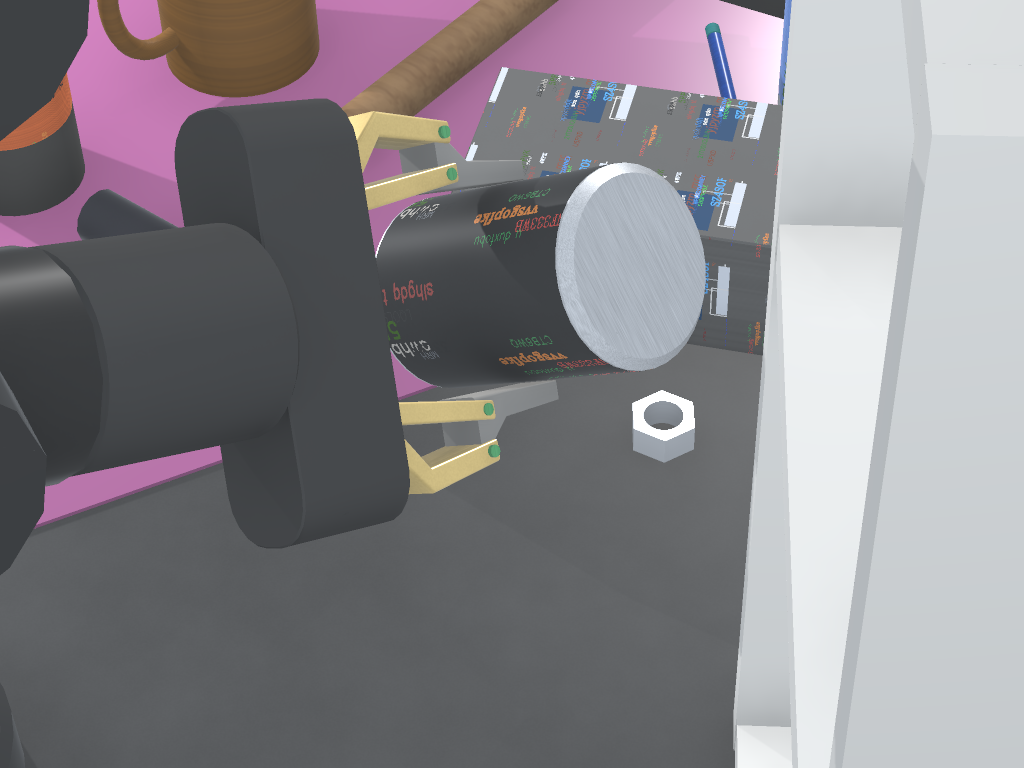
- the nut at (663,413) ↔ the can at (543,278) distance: 199mm.
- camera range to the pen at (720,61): 1147mm.
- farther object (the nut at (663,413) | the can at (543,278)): The nut.
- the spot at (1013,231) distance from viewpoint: 333mm.
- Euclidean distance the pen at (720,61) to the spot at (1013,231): 826mm.
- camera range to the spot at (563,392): 1003mm.
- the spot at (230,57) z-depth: 1128mm.
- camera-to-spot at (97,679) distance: 900mm.
